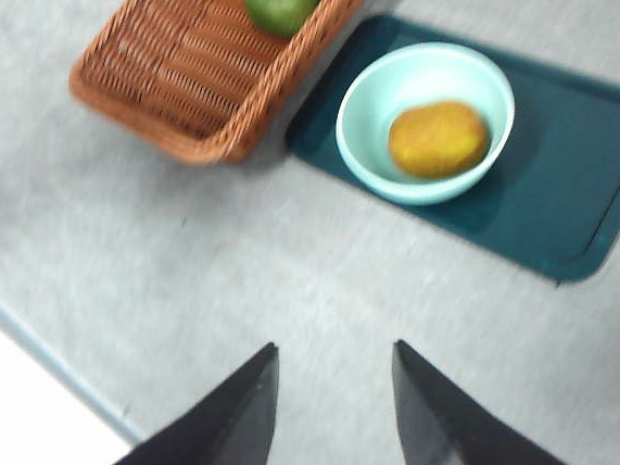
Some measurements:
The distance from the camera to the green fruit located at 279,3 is 16 inches.
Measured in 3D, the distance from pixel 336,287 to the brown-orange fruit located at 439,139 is 5 inches.
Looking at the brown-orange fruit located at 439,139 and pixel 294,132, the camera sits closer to the brown-orange fruit located at 439,139.
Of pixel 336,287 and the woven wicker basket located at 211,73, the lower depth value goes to pixel 336,287.
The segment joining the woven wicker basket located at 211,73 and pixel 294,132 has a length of 4 inches.
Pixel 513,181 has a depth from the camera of 14 inches.
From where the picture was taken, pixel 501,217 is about 14 inches away.
